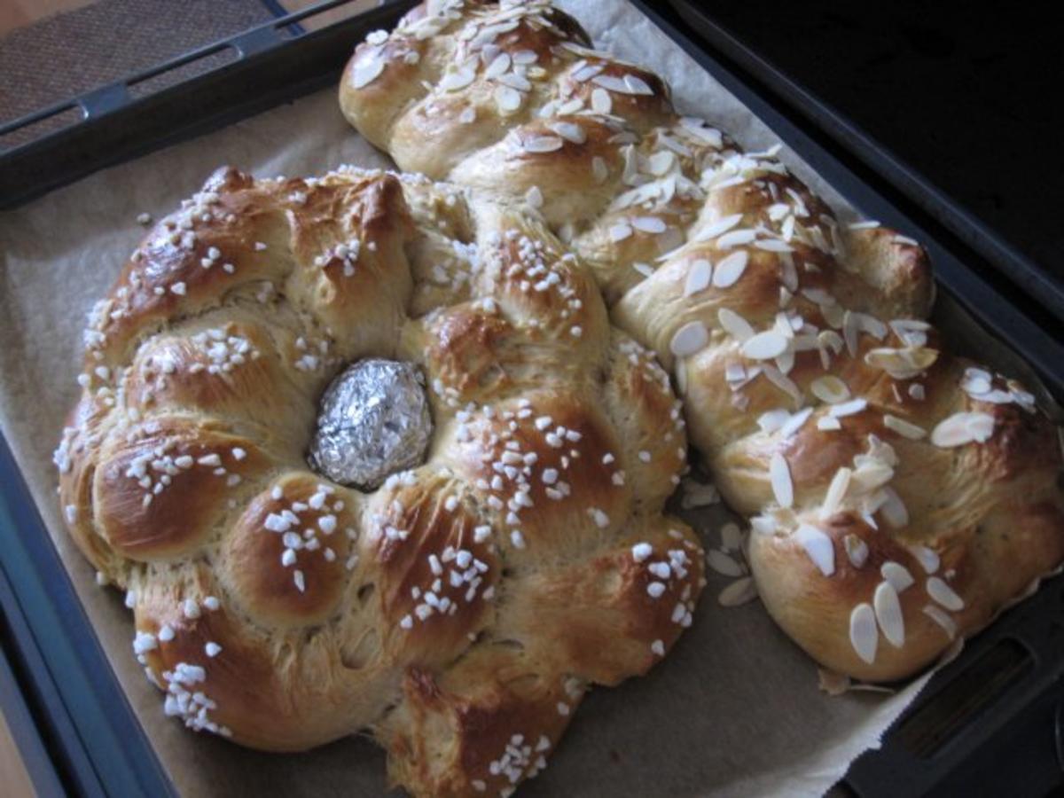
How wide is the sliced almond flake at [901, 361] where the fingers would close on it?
Close to 0.01 metres.
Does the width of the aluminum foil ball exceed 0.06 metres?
No
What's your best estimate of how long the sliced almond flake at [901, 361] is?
My estimate is 0.03 metres.
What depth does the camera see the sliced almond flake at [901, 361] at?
0.58 metres.
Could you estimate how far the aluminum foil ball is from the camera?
It's about 0.57 metres away.
